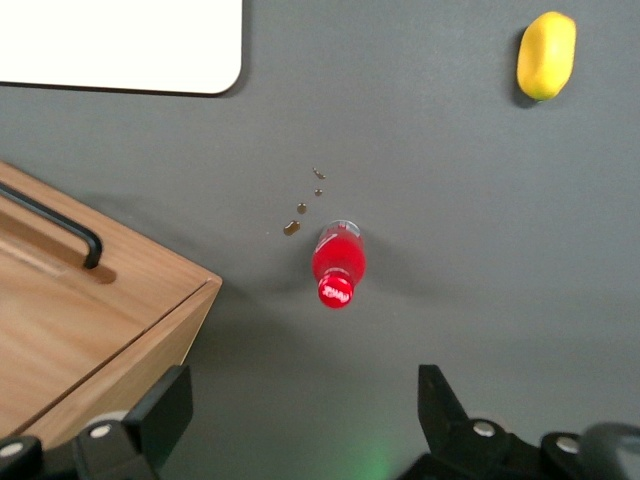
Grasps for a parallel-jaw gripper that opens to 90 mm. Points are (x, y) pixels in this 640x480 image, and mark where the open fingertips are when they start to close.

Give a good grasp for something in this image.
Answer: [[307, 273], [365, 274]]

